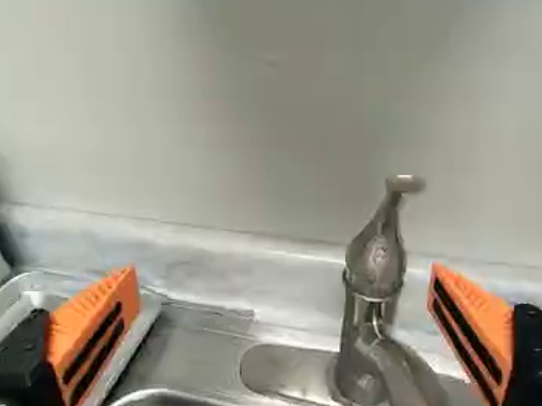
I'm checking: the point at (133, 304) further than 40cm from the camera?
no
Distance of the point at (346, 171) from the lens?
36.9cm
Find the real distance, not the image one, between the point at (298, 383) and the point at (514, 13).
38.0cm
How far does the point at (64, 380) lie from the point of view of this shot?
12.5cm
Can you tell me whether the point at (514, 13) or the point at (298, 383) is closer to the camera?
the point at (514, 13)
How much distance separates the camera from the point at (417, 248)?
40.1cm
